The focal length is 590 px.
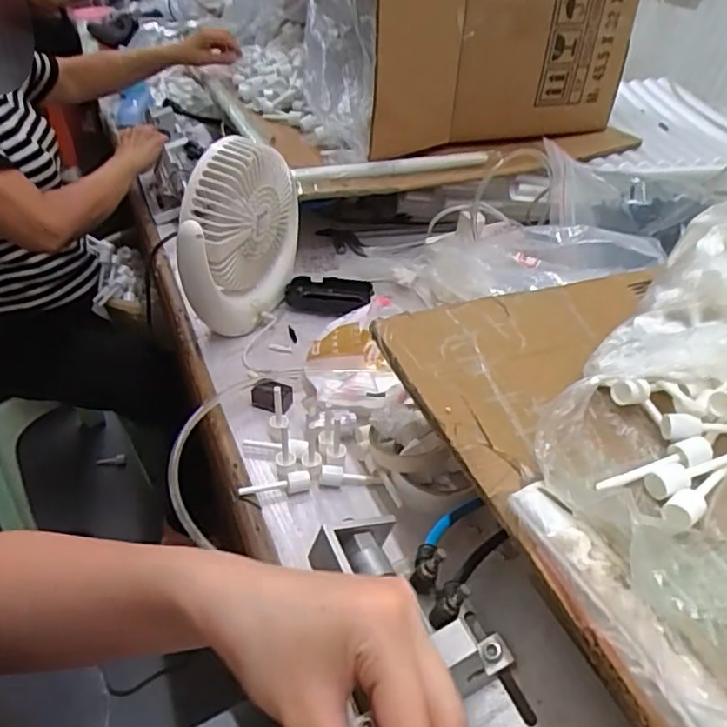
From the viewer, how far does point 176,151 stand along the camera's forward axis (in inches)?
36.58

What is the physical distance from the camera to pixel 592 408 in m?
0.44

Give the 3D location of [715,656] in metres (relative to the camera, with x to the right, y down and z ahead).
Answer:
(0.174, 0.145, 0.294)

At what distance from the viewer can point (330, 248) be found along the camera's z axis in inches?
35.95

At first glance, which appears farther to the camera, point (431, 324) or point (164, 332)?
point (164, 332)

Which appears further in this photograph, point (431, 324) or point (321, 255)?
point (321, 255)

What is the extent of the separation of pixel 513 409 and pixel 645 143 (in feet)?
2.46

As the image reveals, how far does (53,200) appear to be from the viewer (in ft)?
2.60

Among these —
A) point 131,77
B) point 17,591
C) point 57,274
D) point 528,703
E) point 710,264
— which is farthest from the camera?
point 131,77

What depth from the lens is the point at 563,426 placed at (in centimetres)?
41.0

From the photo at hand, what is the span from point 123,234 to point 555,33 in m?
0.86

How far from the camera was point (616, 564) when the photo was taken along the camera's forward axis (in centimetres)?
32.4

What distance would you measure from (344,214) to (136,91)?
2.538 feet

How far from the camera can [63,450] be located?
158.7cm

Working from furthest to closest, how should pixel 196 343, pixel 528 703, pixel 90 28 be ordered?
pixel 90 28 → pixel 196 343 → pixel 528 703

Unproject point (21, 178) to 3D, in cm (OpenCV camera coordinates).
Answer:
(-43.8, -23.6, 75.9)

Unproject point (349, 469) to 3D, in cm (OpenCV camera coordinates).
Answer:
(-1.4, 10.3, 57.7)

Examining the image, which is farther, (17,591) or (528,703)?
(528,703)

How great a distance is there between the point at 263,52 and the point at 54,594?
1.11 meters

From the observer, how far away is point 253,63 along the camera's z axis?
3.703ft

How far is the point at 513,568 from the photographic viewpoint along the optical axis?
42.7 cm

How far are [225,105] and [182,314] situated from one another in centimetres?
46.2

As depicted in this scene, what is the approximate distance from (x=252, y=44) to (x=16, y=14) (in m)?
0.42
